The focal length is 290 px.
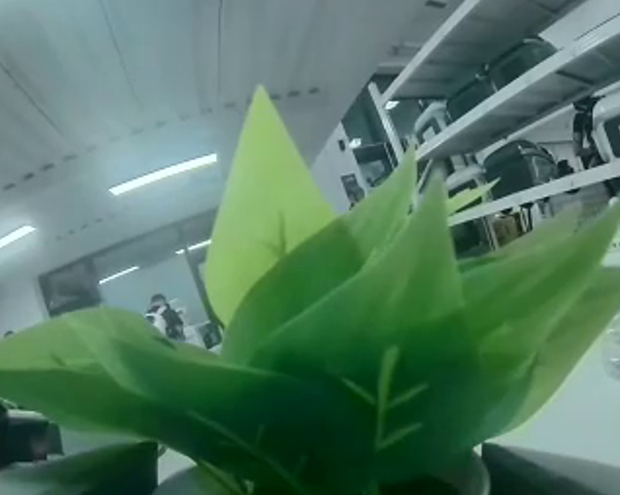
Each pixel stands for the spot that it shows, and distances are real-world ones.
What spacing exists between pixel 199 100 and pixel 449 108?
86.86 inches

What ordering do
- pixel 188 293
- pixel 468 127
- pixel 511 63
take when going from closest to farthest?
1. pixel 511 63
2. pixel 468 127
3. pixel 188 293

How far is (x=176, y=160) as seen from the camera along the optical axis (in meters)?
3.47

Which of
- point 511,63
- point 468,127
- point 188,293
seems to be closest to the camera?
point 511,63

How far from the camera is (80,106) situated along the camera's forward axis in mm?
1955

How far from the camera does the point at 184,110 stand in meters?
2.67

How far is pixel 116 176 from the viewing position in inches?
123.68

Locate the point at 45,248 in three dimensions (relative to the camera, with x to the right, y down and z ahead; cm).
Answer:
(-410.5, -16.9, 374.4)

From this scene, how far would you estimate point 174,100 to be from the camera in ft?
8.14

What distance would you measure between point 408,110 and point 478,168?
19.187ft

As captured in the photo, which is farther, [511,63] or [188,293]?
[188,293]

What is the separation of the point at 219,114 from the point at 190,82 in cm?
62.1

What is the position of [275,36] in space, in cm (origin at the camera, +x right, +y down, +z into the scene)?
(-27.2, -172.3, 220.8)

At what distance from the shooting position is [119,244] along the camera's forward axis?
4.36 metres

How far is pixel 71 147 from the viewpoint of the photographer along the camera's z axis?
2.30 m

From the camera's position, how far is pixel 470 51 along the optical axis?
1.38 meters

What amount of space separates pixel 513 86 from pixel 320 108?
262.6 cm

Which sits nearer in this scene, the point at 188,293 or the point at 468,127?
the point at 468,127

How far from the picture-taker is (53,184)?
2601 millimetres

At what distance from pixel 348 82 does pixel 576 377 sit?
329.5 centimetres

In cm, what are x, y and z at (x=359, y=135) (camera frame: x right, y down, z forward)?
(98.3, -227.9, 588.6)

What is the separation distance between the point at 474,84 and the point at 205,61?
78.05 inches
